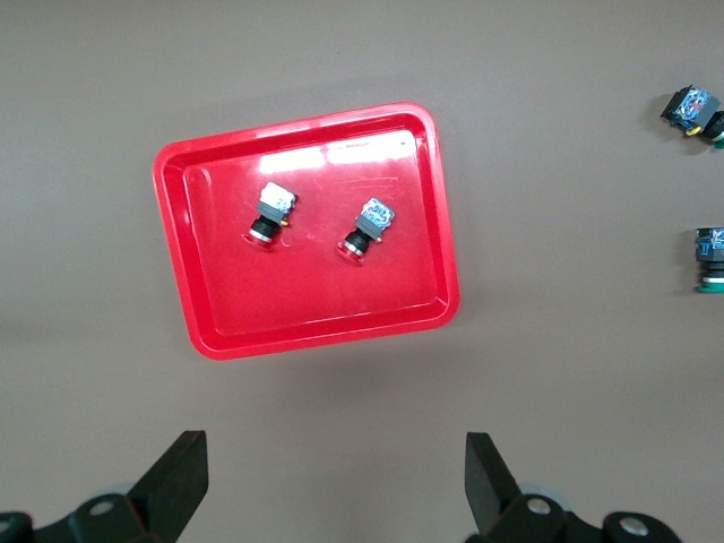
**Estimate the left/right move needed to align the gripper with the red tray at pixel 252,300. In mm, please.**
133 mm left

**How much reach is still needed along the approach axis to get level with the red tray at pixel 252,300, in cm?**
39.2 cm

